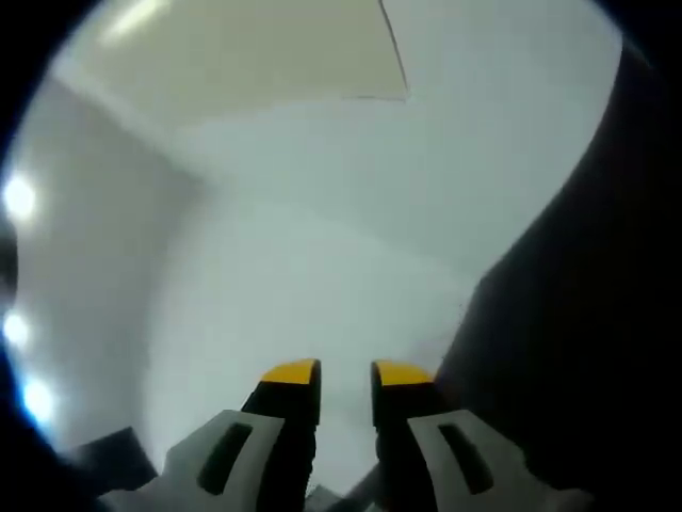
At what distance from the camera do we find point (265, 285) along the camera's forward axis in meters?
0.796

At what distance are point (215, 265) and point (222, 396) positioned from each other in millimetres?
612

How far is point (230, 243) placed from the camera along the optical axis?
36.63 inches

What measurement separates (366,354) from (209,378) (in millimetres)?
770

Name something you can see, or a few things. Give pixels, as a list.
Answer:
- cream ceiling [245,53]

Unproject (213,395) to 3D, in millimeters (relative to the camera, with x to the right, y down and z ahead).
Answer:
(-603, 647, 768)

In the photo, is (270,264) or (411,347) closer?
(411,347)

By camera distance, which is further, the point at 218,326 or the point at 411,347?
the point at 218,326

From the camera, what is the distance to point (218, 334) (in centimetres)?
83.2

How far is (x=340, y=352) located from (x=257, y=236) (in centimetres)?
55.9

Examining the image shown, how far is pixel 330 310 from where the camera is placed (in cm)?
68.0

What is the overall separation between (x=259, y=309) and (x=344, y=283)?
0.350 meters

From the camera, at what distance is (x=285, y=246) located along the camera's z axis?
0.805 metres

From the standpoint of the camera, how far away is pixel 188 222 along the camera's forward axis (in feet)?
3.761

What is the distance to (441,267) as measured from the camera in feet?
1.932

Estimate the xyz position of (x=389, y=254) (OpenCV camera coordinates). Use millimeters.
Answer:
(134, -3, 657)

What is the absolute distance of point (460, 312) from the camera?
0.540m
